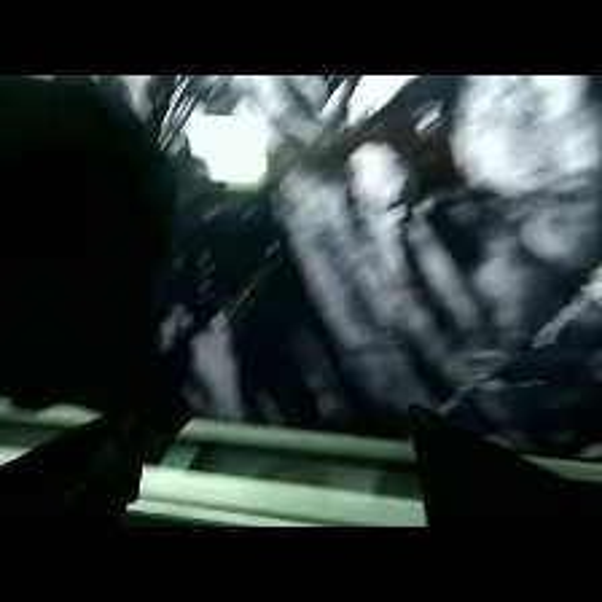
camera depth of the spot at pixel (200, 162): 35.0cm
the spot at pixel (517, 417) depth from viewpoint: 36.0cm
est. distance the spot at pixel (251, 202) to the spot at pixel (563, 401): 21.0cm
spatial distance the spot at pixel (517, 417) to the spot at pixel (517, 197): 12.7cm
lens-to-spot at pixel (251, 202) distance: 35.2cm
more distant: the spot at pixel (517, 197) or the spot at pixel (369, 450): The spot at pixel (369, 450)
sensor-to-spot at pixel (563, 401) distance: 35.0cm
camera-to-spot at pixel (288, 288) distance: 36.6cm
